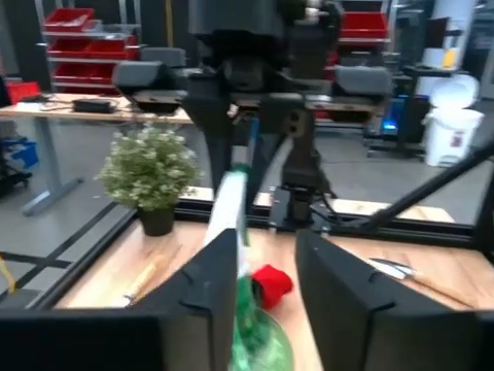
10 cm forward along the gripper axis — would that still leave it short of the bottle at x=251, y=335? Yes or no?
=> No.
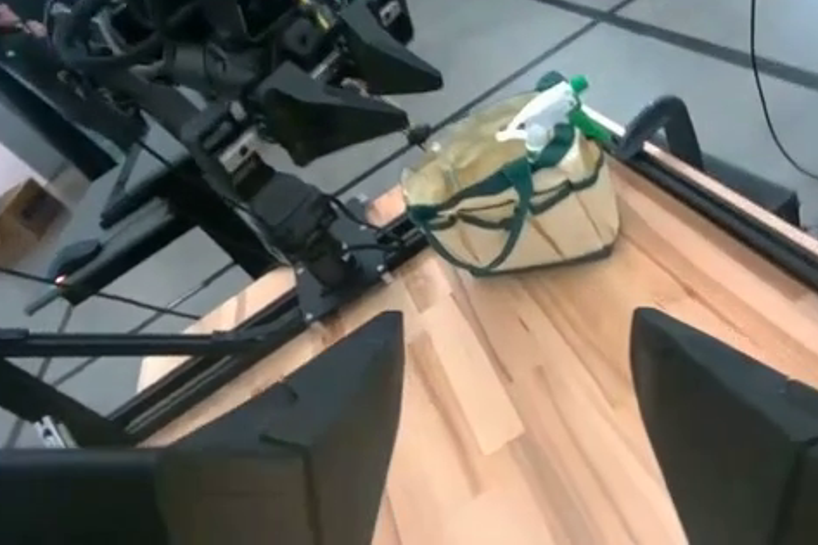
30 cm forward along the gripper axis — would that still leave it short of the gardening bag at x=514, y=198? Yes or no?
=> Yes.
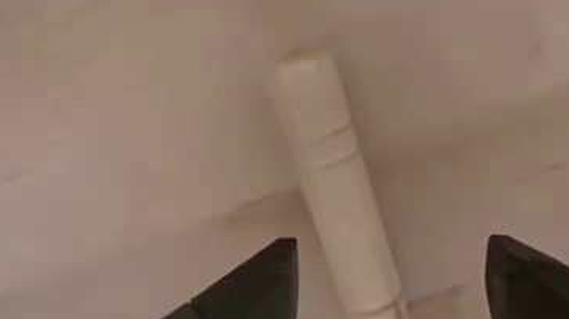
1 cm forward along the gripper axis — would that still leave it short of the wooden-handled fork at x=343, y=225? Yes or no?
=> Yes.
